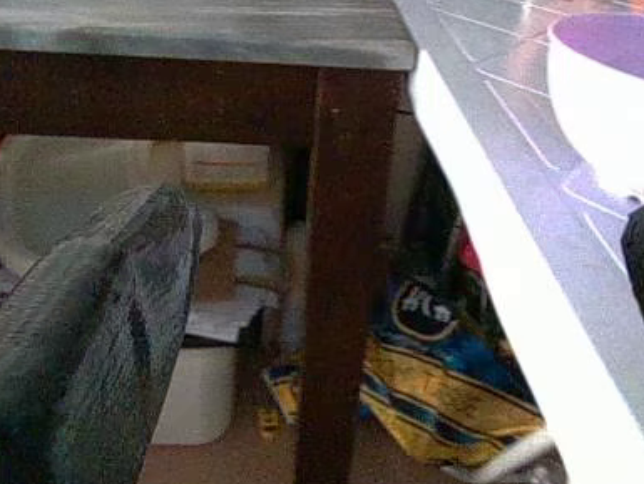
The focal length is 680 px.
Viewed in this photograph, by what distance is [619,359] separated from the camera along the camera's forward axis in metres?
0.21

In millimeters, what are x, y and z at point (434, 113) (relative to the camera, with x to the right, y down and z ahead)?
(73, -84, 434)

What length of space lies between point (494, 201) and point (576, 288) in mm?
84

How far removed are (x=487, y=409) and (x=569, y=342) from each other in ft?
2.15

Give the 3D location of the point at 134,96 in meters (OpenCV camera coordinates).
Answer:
(-0.136, -0.106, 0.491)

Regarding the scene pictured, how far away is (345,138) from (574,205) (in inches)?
9.85

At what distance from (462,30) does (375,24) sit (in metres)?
0.07

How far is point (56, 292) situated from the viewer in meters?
0.07

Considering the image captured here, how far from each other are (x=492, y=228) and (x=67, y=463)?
277mm

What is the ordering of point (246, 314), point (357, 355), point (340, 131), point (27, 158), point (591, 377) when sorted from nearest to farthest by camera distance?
1. point (591, 377)
2. point (340, 131)
3. point (357, 355)
4. point (246, 314)
5. point (27, 158)

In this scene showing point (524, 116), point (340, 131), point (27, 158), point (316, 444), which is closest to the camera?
point (524, 116)

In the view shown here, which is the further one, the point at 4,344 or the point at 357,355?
the point at 357,355

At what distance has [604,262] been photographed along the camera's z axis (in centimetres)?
25.7

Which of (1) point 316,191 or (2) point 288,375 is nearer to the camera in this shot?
(1) point 316,191

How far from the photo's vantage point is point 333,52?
46.5 cm

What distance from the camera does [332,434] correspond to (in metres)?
0.74

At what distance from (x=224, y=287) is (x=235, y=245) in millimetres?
88

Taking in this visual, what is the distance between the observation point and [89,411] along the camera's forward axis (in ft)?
0.22

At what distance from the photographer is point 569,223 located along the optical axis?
282 millimetres

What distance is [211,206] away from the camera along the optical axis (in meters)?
1.05

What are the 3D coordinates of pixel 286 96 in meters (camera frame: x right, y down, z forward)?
(-0.026, -0.108, 0.496)

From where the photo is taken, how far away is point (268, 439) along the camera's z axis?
3.460ft

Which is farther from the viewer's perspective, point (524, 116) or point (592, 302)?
point (524, 116)
